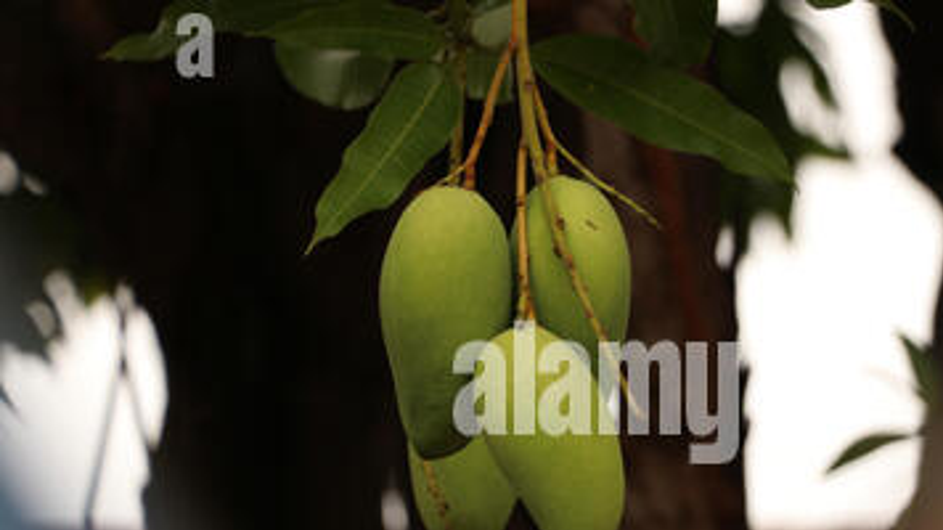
line length the green leaf at (658, 104) to the fruit stalk at (523, 242) = 15.0 centimeters.
the green mango at (441, 306) width across = 5.5 centimeters.
width (the green leaf at (658, 104)) = 3.5 centimeters.
width (the fruit stalk at (523, 242)) = 0.5 centimeters.
depth to the bunch of green mangoes = 93.8 centimeters.
direct distance the bunch of green mangoes at (480, 308)–the green mango at (441, 306) = 1.9 centimeters.
the fruit stalk at (523, 242) size along longest axis = 7.6 centimeters.
distance from camera to the green leaf at (658, 104) = 104.8 centimeters.
